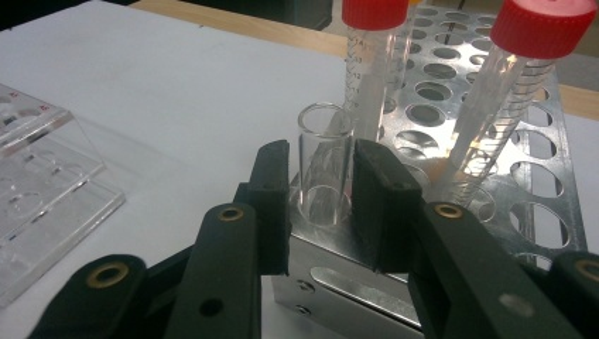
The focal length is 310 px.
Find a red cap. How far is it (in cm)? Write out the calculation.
Pixel: (366, 16)
Endpoints: (342, 15), (406, 15)
Apparent span = 406 − 342 = 64 px
Actual span ≈ 2.0 cm
Distance from the camera = focal length × actual span ÷ apparent span = 310 × 2.0 ÷ 64 = 9.7 cm
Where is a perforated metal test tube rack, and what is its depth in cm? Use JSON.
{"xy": [524, 205], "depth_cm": 11.2}
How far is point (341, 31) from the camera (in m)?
2.052
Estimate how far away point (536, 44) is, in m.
0.079
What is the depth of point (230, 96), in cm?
28.6
